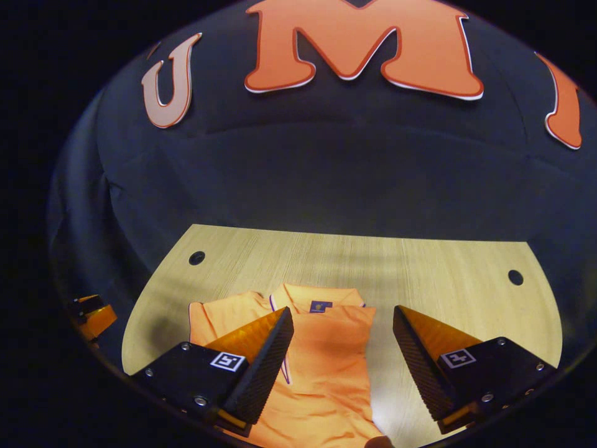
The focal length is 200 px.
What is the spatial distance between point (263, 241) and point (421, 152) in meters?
0.438

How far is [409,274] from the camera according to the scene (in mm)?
359

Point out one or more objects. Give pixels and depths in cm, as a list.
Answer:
- table (436, 267): 35.2 cm

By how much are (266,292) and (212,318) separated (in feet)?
0.457

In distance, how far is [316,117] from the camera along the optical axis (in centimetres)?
27.7

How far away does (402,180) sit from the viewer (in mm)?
320

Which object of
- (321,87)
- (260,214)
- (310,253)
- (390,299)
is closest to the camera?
(321,87)

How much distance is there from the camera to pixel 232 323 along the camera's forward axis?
0.334m

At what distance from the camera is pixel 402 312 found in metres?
0.115

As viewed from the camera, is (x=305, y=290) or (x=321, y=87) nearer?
(x=321, y=87)

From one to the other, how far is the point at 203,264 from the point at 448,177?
0.608 metres

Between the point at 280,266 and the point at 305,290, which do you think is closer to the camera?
the point at 305,290

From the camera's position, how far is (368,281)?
37.1 cm

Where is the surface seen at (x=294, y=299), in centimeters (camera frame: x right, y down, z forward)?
(-1.3, 16.3, 35.7)

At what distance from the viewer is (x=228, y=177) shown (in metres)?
0.446

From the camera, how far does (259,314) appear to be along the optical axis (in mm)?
341

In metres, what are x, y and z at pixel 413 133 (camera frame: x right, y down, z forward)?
(0.169, -0.164, 0.242)

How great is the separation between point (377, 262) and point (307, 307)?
189mm
